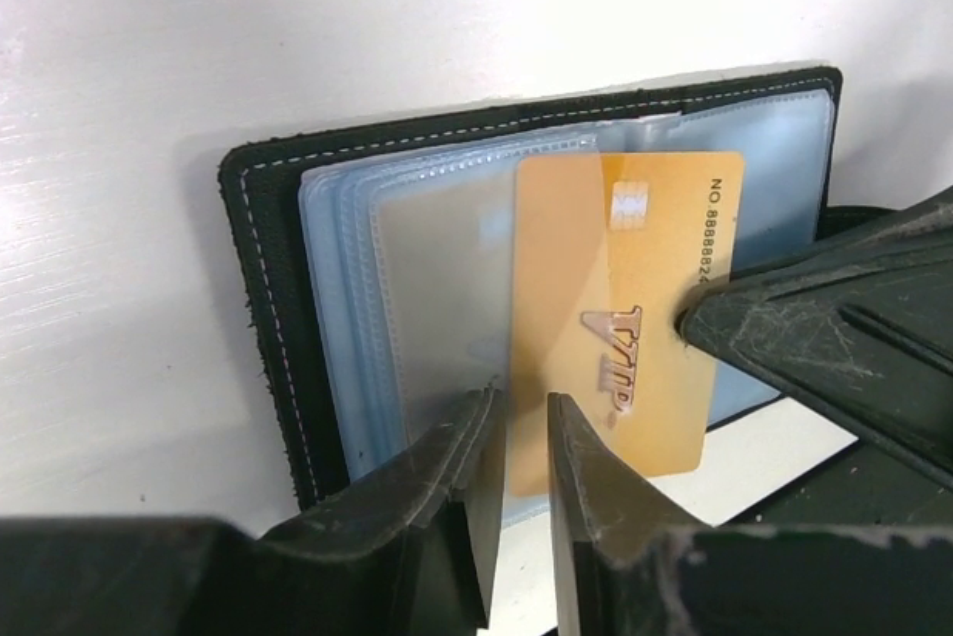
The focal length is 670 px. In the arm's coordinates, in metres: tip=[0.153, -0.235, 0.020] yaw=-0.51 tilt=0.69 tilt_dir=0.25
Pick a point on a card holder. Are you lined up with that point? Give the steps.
Card holder: at (367, 159)
Spot straight below the gripper: (504, 387)
Error right in the image ~ -0.026 m
Error up in the image ~ 0.054 m
Image right, in the arm's axes = (cos(yaw), sin(yaw)) = (cos(-0.51), sin(-0.51)) = (0.873, -0.488)
Image up, in the arm's axes = (-sin(yaw), cos(yaw)) = (0.488, 0.873)
Move = error right * image right + error up * image up = -0.026 * (0.873, -0.488) + 0.054 * (0.488, 0.873) = (0.004, 0.060) m
Goal = tip + move = (0.153, -0.235) + (0.004, 0.060) = (0.157, -0.175) m
Distance to move = sqrt(0.004**2 + 0.060**2) = 0.060 m
Lined up (within 0.02 m)? 0.060 >= 0.02, so no
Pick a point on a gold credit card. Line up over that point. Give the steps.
Gold credit card: at (626, 216)
Spot straight below the gripper: (504, 387)
Error right in the image ~ 0.030 m
Error up in the image ~ 0.037 m
Image right, in the arm's axes = (cos(yaw), sin(yaw)) = (cos(-0.51), sin(-0.51)) = (0.873, -0.488)
Image up, in the arm's axes = (-sin(yaw), cos(yaw)) = (0.488, 0.873)
Move = error right * image right + error up * image up = 0.030 * (0.873, -0.488) + 0.037 * (0.488, 0.873) = (0.044, 0.018) m
Goal = tip + move = (0.153, -0.235) + (0.044, 0.018) = (0.197, -0.217) m
Distance to move = sqrt(0.044**2 + 0.018**2) = 0.048 m
Lined up to begin with (within 0.02 m)? 0.048 >= 0.02, so no
